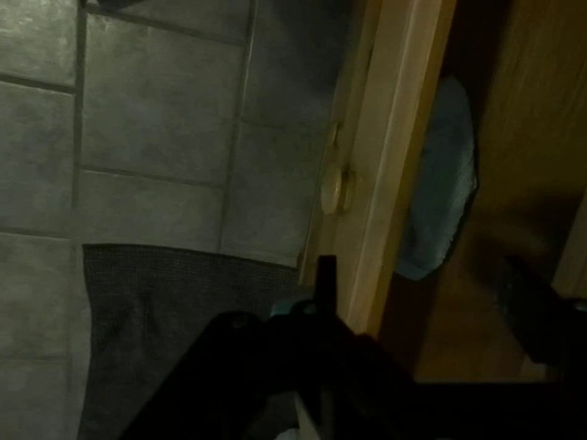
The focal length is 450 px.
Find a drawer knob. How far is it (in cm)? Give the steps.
Pixel: (337, 191)
Edges: (337, 164), (337, 212)
Size in the image = 212 − 164 = 48 px
Actual size ≈ 4.0 cm
Distance from the camera = focal length × actual size / size in the image = 450 × 4.0 / 48 = 37.5 cm
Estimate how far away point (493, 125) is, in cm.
45.6
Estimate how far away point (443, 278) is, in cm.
50.5
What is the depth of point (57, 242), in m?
1.010
